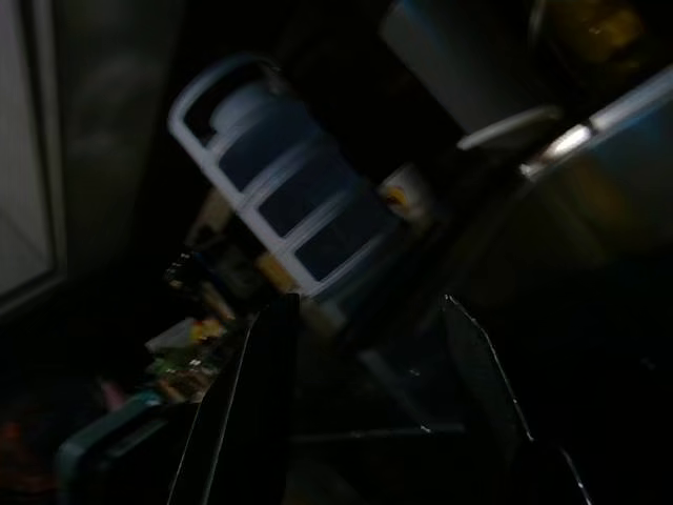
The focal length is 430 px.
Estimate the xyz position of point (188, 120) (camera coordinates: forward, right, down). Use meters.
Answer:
(0.711, -0.247, -0.209)

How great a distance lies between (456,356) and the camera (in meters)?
0.101

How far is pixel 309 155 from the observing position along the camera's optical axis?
0.715 metres

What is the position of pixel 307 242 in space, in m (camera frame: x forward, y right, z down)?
(0.715, -0.049, -0.006)

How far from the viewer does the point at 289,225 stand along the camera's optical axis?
0.740 metres

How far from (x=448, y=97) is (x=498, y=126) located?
76mm

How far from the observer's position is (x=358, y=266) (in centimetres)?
72.3

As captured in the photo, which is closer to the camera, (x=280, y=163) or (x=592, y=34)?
(x=592, y=34)

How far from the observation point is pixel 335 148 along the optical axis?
0.753 meters

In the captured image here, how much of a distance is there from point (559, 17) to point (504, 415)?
56.2 cm

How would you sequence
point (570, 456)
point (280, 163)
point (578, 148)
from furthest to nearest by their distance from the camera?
point (280, 163), point (578, 148), point (570, 456)

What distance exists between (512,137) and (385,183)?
0.260m

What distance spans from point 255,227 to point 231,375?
68.9cm

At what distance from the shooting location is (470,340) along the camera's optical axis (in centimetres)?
9.3

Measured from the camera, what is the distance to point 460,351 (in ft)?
0.324

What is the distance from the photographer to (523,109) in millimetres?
517

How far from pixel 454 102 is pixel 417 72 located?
6.7 centimetres

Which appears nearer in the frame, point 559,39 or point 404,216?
point 559,39

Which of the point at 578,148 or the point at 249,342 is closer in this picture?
the point at 249,342

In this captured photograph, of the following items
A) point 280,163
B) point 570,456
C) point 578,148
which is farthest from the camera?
point 280,163

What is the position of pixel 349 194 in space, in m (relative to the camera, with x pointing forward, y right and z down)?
(0.730, 0.021, -0.089)

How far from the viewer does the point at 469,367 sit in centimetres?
9.4

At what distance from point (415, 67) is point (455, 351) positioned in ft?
1.763
